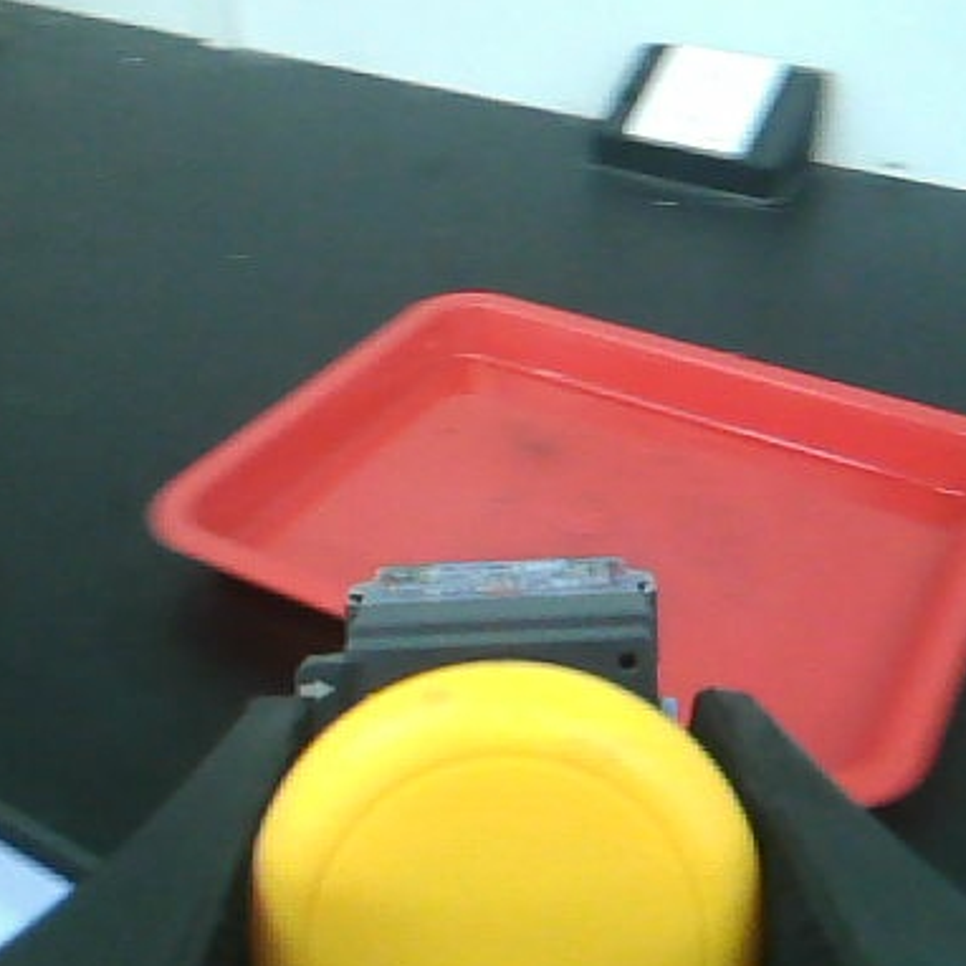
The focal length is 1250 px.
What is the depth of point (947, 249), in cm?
82.6
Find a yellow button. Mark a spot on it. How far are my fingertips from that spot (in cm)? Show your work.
Where the fingertips would meet: at (495, 787), depth ≈ 12.0 cm
Yellow button: at (509, 868), depth ≈ 8.7 cm
Ahead = object depth − fingertip depth = 8.7 − 12.0 = -3.3 cm
Right of the fingertips ≈ 0.1 cm
Down from the fingertips ≈ -0.3 cm
Total distance = √(ahead² + right² + down²) = √((-3.3)² + 0.1² + (-0.3)²) = 3.3 cm
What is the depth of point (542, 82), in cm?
104.6
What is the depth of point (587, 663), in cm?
12.9
